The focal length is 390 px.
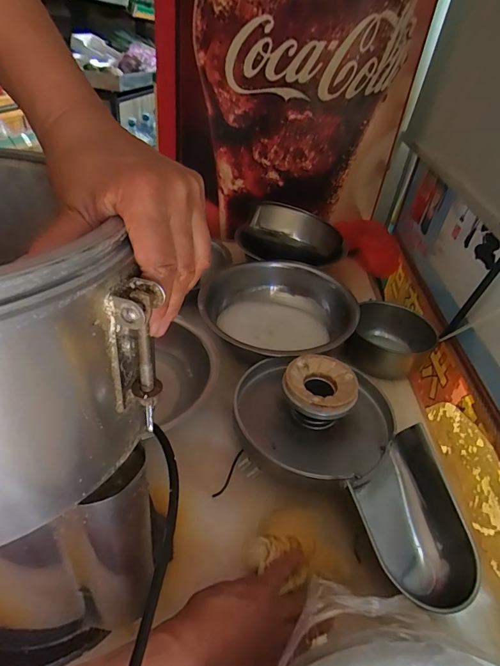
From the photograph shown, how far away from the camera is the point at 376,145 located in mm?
1067

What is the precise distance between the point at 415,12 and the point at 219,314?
862 millimetres

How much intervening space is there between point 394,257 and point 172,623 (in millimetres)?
1075

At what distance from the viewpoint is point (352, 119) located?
1045 millimetres

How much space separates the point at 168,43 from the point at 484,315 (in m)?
1.050

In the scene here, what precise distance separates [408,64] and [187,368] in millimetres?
951

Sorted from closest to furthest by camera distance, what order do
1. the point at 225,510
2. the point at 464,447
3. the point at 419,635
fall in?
1. the point at 419,635
2. the point at 225,510
3. the point at 464,447

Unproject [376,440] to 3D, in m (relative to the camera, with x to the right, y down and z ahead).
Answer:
(0.193, 0.163, 0.591)

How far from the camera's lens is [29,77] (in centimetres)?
21.9

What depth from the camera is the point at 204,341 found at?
2.297ft

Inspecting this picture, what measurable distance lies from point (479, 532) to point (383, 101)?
1013 millimetres

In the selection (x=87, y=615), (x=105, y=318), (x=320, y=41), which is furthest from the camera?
(x=320, y=41)

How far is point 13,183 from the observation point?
0.297 metres

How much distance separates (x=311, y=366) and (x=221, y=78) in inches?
32.80

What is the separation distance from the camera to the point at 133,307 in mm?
191

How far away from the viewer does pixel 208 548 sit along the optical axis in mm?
508

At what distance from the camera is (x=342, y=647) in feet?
1.082

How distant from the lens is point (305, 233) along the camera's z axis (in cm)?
92.7

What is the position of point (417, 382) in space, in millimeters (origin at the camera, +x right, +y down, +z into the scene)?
(377, 112, 875)

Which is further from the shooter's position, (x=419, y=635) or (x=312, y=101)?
(x=312, y=101)

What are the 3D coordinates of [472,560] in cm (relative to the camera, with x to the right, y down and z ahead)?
(26.6, 27.3, 46.4)

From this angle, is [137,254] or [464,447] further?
[464,447]

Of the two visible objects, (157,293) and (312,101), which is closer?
(157,293)
